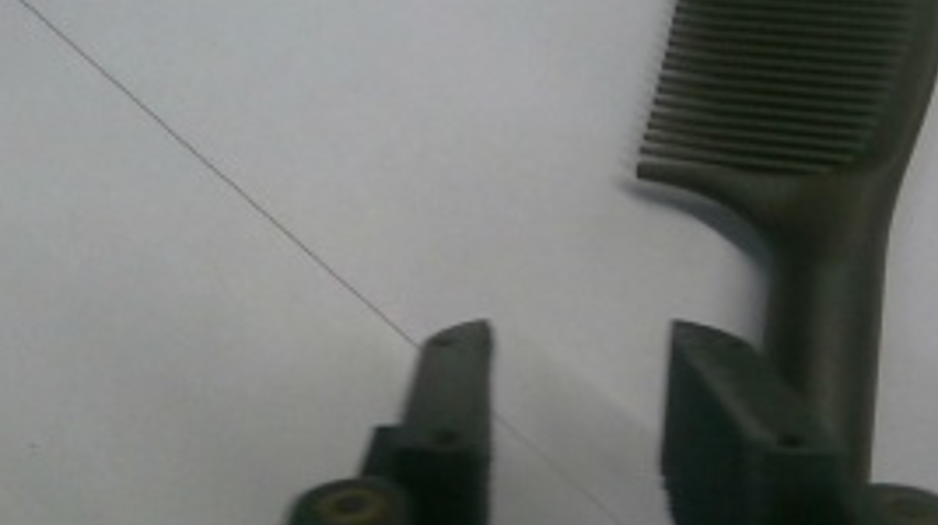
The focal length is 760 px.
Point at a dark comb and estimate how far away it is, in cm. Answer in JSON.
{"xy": [813, 8], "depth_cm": 14.5}
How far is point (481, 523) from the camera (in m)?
0.078
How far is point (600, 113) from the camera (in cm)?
15.0
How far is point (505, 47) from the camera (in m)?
0.154
